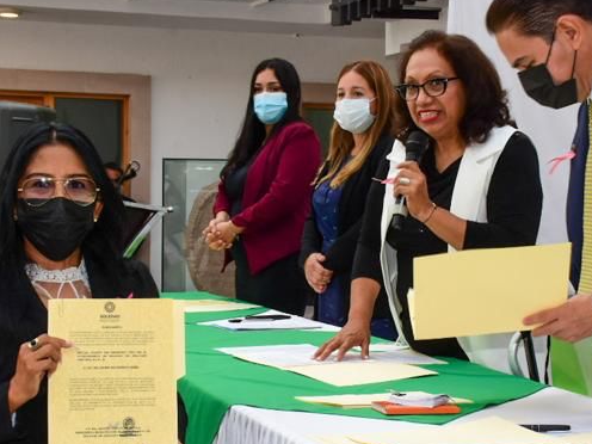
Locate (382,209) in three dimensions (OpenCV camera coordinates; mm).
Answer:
(233, -33, 3084)

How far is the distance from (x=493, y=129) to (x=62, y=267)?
4.47ft

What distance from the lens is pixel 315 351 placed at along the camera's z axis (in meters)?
2.96

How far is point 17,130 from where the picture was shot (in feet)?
19.2

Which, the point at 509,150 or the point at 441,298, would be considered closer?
the point at 441,298

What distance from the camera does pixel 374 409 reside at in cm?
224

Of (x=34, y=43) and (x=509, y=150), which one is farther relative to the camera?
(x=34, y=43)

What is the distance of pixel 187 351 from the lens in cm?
308

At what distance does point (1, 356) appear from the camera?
1841 millimetres

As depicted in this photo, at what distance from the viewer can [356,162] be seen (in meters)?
3.98

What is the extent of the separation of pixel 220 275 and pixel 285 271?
16.9 feet

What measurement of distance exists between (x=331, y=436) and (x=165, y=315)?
0.43m

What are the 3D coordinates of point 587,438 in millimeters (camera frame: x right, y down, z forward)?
(499, 370, 1925)

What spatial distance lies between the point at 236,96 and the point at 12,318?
895 cm

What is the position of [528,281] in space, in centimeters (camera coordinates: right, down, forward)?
(41, 11, 202)

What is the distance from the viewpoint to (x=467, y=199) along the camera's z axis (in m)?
2.89

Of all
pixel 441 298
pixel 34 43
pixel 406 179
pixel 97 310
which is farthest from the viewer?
pixel 34 43

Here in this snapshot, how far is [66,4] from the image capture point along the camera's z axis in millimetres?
8887

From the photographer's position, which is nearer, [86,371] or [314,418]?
[86,371]

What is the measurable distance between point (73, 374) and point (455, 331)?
2.26 ft

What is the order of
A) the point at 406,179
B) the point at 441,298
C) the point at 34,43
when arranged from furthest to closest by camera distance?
the point at 34,43
the point at 406,179
the point at 441,298

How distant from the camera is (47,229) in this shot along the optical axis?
1862 millimetres

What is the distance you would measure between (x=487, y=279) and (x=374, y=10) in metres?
5.99
